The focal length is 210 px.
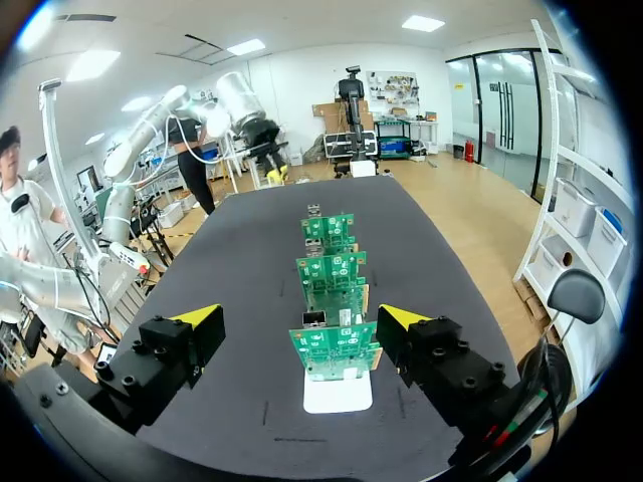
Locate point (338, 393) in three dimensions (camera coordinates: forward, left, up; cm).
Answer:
(19.2, -3.4, -18.2)

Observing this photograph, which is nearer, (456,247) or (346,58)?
(456,247)

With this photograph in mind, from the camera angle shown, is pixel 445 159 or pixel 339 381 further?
pixel 445 159

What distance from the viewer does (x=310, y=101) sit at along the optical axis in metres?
3.43

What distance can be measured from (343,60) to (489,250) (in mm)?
3875

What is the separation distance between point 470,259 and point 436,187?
144.6 cm

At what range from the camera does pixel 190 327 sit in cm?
6.8

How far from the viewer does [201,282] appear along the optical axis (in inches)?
16.31

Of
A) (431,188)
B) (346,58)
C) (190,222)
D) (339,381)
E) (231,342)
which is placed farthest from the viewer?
(346,58)

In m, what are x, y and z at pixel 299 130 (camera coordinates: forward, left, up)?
(3.724, 0.162, 2.005)

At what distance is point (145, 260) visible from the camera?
1.864 feet

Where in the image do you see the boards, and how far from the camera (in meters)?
(333, 352), 0.147 meters

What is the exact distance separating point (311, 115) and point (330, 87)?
67.7 centimetres

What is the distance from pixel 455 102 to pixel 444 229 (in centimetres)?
366.8

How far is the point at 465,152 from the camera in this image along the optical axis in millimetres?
3235

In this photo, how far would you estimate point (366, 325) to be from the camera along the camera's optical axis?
12.6cm

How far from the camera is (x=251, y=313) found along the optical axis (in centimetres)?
32.8

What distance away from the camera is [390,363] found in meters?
0.22
